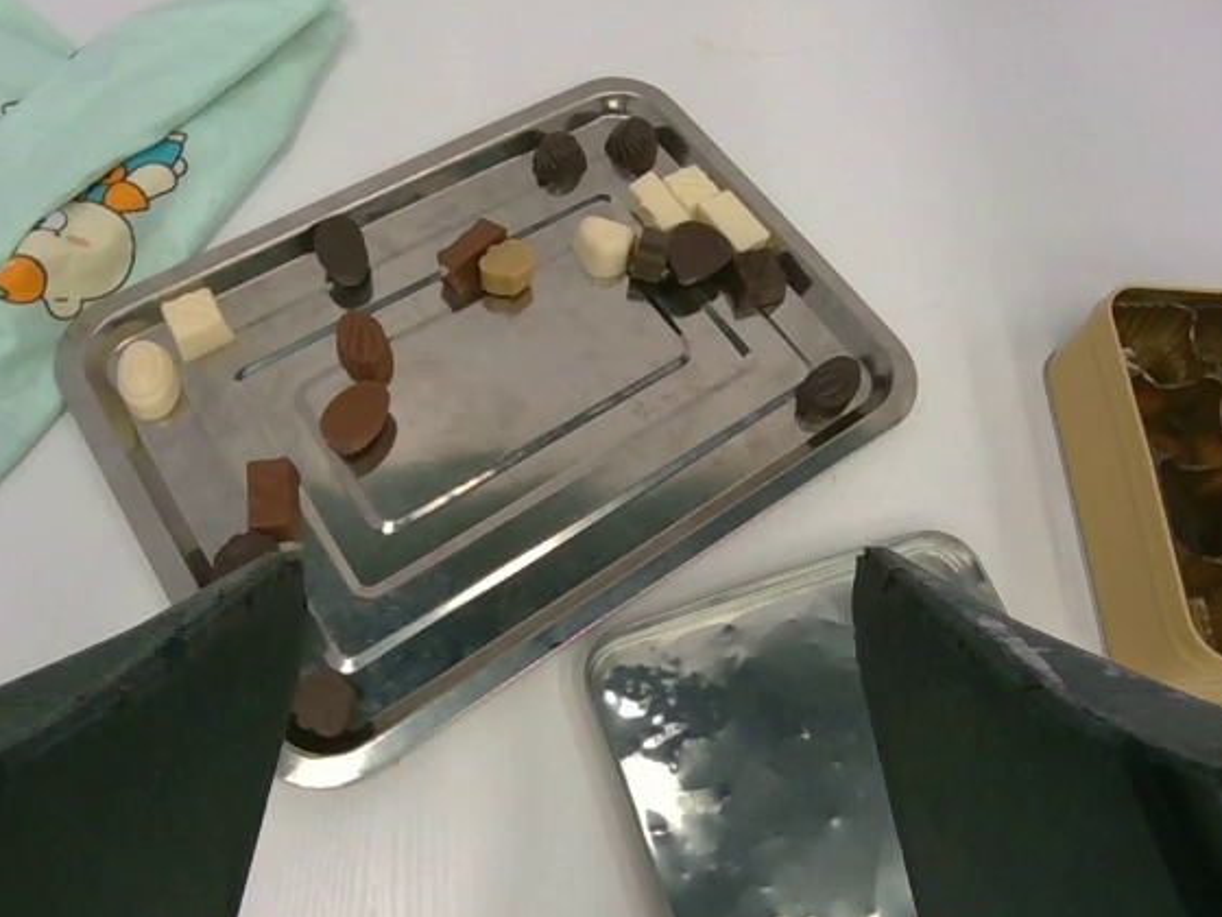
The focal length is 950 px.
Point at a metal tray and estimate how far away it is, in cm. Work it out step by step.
Location: (603, 437)
Opposite edges: (163, 584), (764, 198)
Size in the image = sqrt((764 - 163)**2 + (584 - 198)**2) = 714 px
True size ~ 34.5 cm
Distance = focal length * true size / size in the image = 950 * 34.5 / 714 = 45.9 cm
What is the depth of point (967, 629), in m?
0.105
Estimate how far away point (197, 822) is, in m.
0.106
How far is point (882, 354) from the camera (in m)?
0.462
